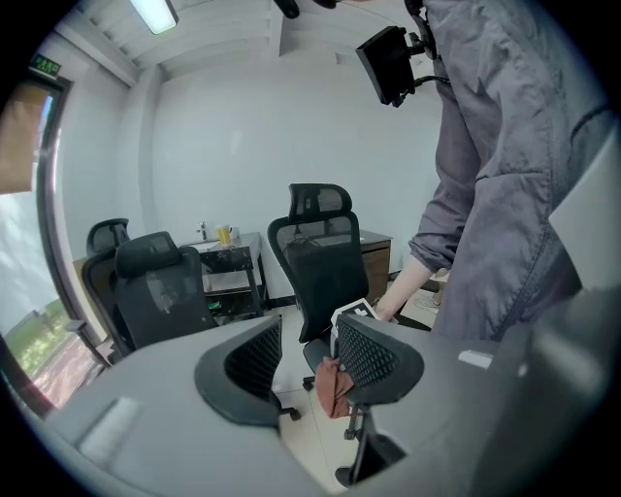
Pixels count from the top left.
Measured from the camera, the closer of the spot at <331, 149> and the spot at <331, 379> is the spot at <331, 379>.
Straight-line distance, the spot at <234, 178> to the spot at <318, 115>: ninety-eight centimetres.
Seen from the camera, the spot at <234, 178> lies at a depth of one hundred eleven centimetres.
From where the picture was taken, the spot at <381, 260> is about one hundred eleven centimetres away.
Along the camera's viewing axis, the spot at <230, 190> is one hundred thirteen centimetres out.
